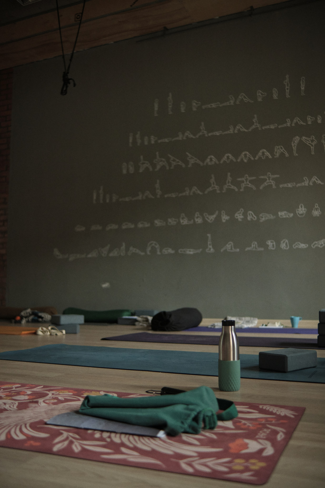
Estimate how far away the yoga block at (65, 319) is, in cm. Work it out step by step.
Opposite edges: (51, 319), (84, 319)
Physical span ≈ 28.8 cm
Apparent span = 84 - 51 = 33 px
Focal length ≈ 470 px
Distance from the camera = focal length · physical span / apparent span = 470 · 28.8 / 33 = 410.2 cm
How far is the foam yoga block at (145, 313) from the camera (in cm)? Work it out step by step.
Opposite edges: (134, 312), (157, 312)
Physical span ≈ 26.5 cm
Apparent span = 157 - 134 = 23 px
Distance from the camera = focal length · physical span / apparent span = 470 · 26.5 / 23 = 541.5 cm
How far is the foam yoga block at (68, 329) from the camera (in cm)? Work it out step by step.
Opposite edges: (54, 325), (79, 325)
Physical span ≈ 21.0 cm
Apparent span = 79 - 54 = 25 px
Distance from the camera = focal length · physical span / apparent span = 470 · 21.0 / 25 = 394.8 cm
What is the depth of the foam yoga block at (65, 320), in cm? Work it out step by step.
Opposite edges: (51, 319), (84, 319)
Physical span ≈ 28.8 cm
Apparent span = 84 - 51 = 33 px
Distance from the camera = focal length · physical span / apparent span = 470 · 28.8 / 33 = 410.2 cm
